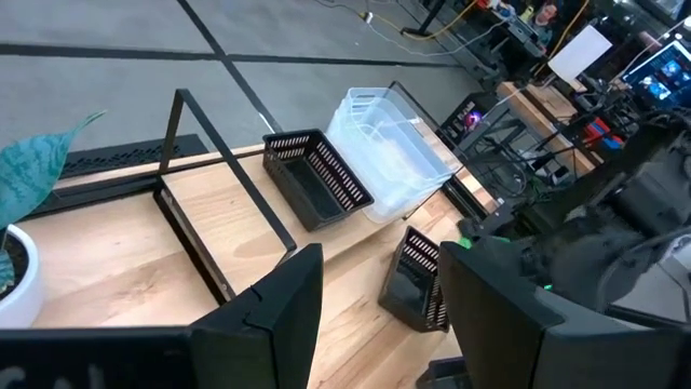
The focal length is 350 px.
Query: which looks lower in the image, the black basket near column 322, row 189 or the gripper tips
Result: The gripper tips are lower in the image.
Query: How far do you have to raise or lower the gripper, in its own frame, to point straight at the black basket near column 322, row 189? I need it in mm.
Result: Shift 119 mm down.
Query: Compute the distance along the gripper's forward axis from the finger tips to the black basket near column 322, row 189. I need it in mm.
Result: I'd say 421 mm.
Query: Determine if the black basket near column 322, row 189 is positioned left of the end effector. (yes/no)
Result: yes
